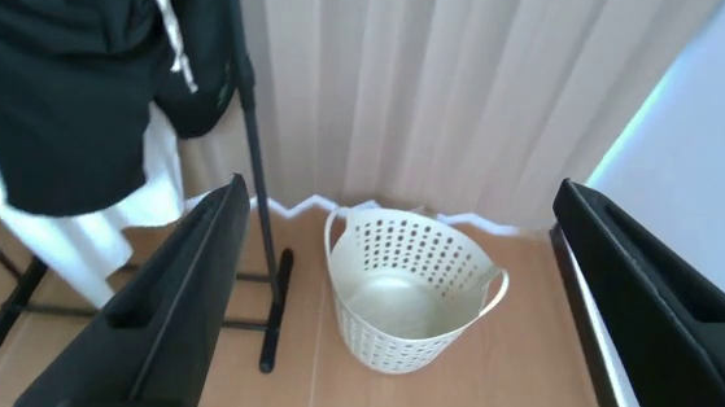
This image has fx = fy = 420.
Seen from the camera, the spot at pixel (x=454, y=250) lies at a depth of 1.2 m.
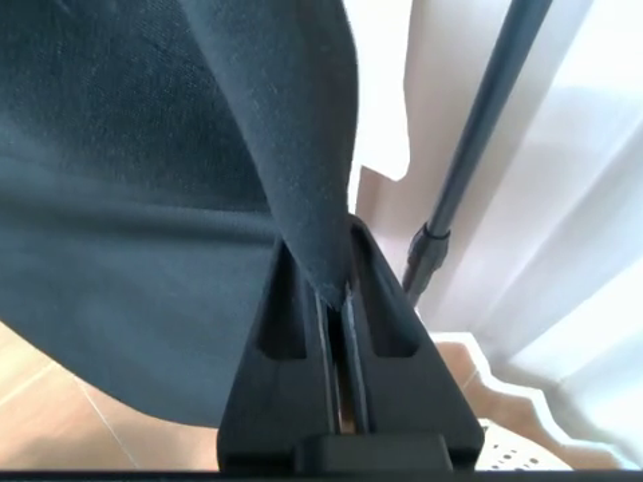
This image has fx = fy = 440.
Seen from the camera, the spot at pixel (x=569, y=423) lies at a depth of 1.1 m.
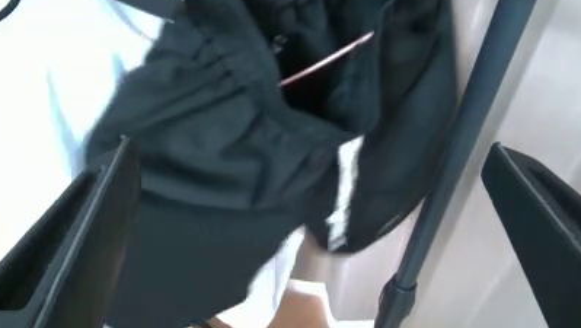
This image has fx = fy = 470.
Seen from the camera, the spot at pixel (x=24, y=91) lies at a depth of 0.5 m.
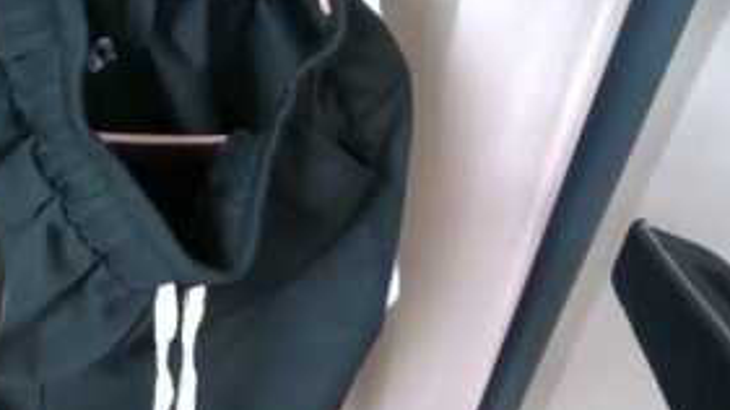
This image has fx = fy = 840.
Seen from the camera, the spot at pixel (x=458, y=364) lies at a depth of 1.0 m.
